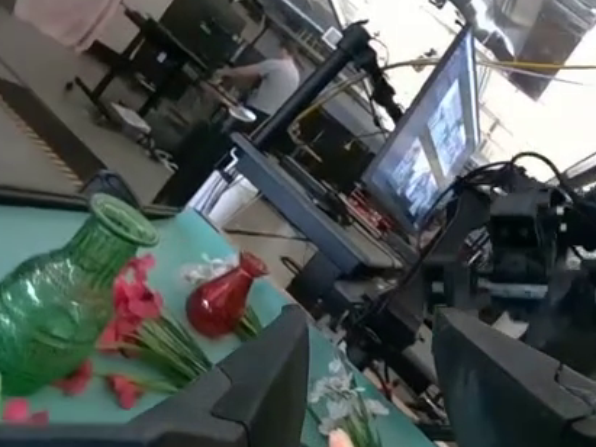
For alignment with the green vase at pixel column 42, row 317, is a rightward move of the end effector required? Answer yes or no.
No
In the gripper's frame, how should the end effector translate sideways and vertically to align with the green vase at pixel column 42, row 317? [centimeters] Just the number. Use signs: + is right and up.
[-18.5, -8.2]
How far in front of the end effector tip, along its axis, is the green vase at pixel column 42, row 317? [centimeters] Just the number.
15.1
